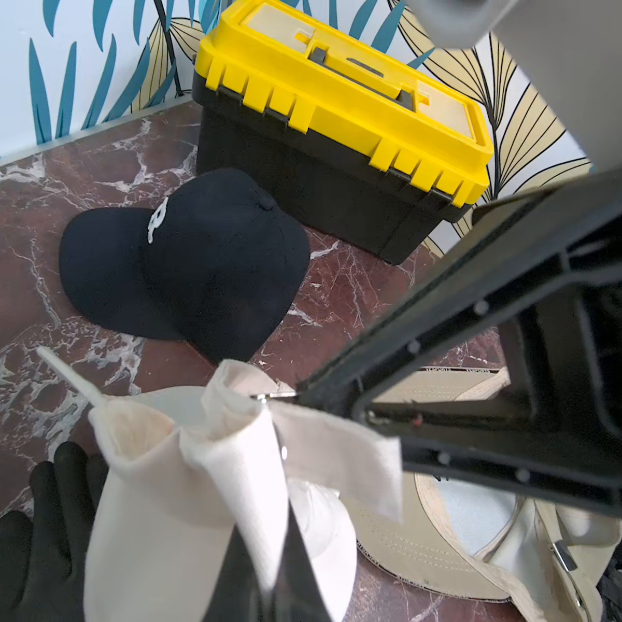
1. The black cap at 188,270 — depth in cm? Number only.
30.9
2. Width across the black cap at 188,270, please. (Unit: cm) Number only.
16.5
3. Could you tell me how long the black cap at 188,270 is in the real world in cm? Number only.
24.7
